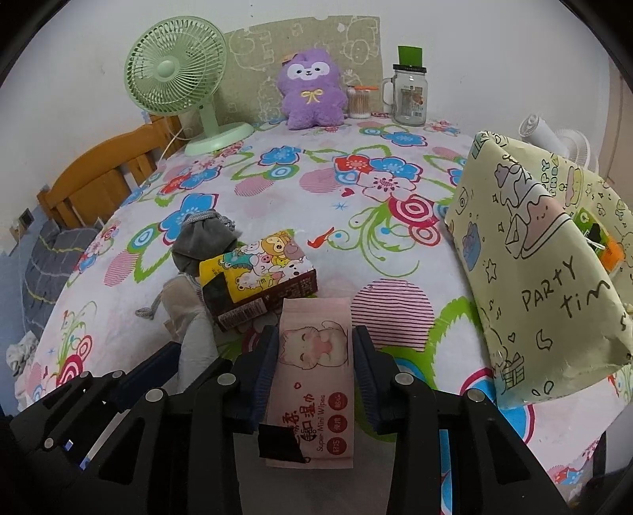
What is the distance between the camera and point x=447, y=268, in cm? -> 17.3 cm
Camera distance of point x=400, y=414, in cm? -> 6.5 cm
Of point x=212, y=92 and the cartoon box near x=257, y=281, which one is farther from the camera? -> point x=212, y=92
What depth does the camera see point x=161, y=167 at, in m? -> 0.447 m
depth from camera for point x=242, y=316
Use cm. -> 15.0 cm
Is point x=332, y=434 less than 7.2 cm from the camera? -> no
